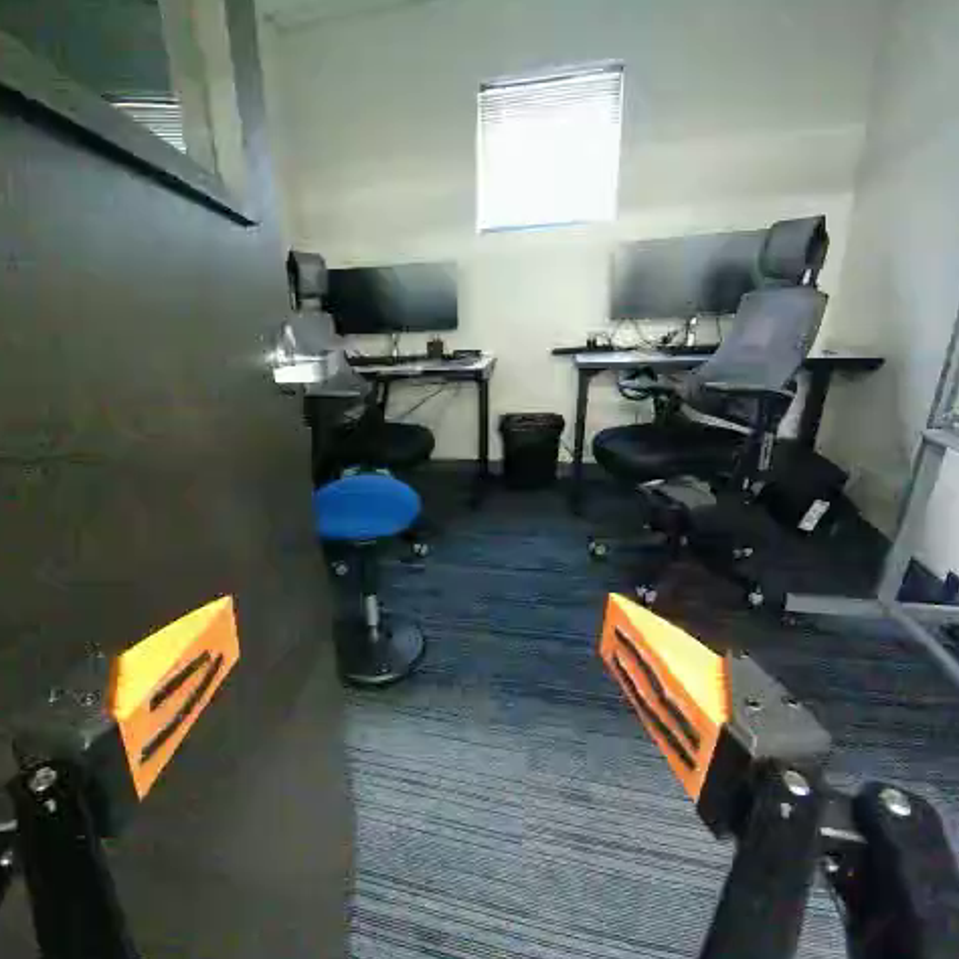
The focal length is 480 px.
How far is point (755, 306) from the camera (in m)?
1.690
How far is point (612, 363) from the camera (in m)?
2.298
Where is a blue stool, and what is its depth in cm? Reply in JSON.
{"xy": [367, 508], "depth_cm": 129.5}
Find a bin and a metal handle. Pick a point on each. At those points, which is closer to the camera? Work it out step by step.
Bin: pixel (531, 448), depth ≈ 278.6 cm
Metal handle: pixel (296, 369), depth ≈ 59.8 cm
Comparison: 59.8 < 278.6
Answer: metal handle
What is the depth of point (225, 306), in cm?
44.3
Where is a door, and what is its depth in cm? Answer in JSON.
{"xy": [9, 399], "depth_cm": 21.2}
